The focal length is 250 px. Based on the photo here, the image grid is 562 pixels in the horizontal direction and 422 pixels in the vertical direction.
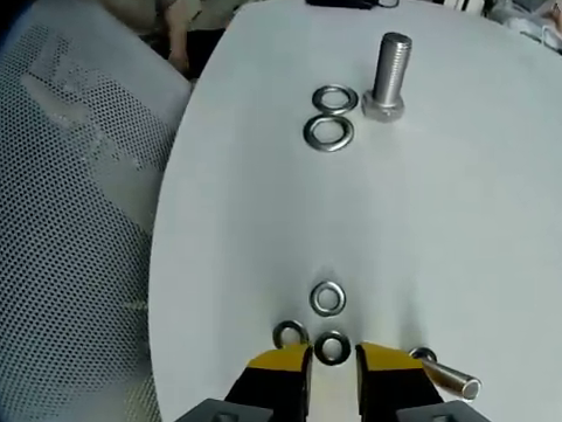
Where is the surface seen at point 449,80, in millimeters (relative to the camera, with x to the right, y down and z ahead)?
(157, -138, 179)

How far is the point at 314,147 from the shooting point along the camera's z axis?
0.166 m

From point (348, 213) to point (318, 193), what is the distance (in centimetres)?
2.3

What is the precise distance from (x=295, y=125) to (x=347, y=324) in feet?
0.460

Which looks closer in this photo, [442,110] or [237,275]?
[237,275]

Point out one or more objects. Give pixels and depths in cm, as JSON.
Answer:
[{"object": "threaded stud", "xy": [387, 73], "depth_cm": 13.2}, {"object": "small bolt", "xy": [450, 378], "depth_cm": 5.8}, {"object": "washer", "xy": [333, 348], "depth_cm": 11.3}, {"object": "white table", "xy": [497, 227], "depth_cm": 11.8}]

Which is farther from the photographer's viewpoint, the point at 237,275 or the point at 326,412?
the point at 237,275

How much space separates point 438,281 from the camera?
0.115 metres

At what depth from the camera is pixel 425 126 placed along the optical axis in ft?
0.522

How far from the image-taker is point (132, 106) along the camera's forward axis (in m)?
0.188

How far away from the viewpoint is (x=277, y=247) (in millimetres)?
142

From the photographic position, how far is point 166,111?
0.715ft

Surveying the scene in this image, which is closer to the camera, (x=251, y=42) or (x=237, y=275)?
(x=237, y=275)

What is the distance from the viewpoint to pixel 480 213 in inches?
4.90

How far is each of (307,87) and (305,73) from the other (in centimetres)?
2.3

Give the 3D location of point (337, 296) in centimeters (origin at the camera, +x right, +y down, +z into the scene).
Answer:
(2.9, 4.6, 12.4)

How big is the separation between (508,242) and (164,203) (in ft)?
0.813

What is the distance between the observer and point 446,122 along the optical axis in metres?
0.158
